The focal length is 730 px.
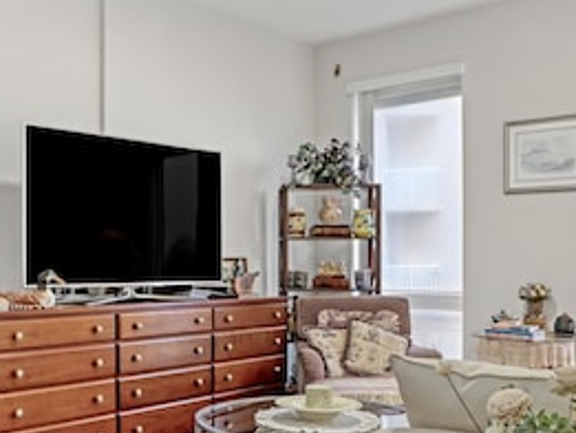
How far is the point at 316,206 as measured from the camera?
553 centimetres

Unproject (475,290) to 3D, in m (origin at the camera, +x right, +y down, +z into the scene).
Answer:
(1.18, 0.49, 5.08)

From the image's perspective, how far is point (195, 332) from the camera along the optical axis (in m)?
3.86

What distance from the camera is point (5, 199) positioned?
11.8 feet

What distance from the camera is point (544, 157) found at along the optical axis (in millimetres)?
4886

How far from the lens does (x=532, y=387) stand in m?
1.92

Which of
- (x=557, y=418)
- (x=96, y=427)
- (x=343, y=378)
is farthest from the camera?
(x=343, y=378)

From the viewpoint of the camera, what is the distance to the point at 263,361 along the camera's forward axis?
14.2 feet

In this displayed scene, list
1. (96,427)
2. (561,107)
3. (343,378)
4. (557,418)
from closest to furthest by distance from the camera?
1. (557,418)
2. (96,427)
3. (343,378)
4. (561,107)

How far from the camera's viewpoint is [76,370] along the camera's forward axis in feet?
10.6

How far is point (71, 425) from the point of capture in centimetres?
319

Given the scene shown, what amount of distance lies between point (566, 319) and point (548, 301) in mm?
229

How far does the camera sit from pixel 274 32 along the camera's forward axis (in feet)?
18.0

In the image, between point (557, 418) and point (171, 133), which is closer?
point (557, 418)

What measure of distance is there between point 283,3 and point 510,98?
1556 millimetres

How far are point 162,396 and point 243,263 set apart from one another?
140 centimetres

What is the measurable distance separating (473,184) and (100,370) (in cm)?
289

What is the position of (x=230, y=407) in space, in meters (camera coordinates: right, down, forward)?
(-0.26, 0.85, 3.21)

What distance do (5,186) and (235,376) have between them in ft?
5.40

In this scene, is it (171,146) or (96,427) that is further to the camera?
(171,146)

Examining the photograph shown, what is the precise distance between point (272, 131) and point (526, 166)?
1684mm

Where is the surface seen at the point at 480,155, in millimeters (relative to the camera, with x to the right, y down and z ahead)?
(1203, -384, 5126)
